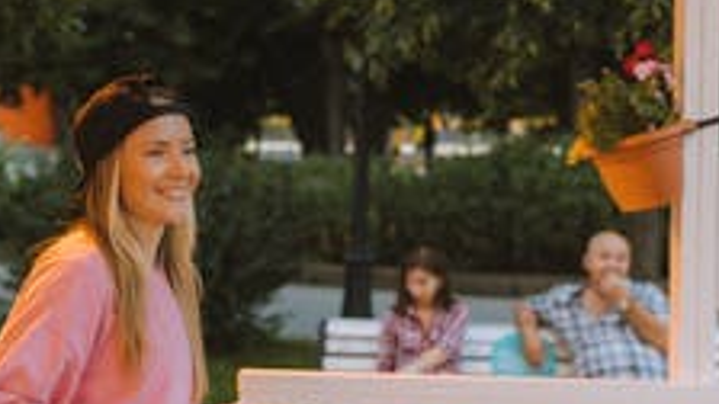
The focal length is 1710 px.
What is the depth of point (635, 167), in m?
4.12
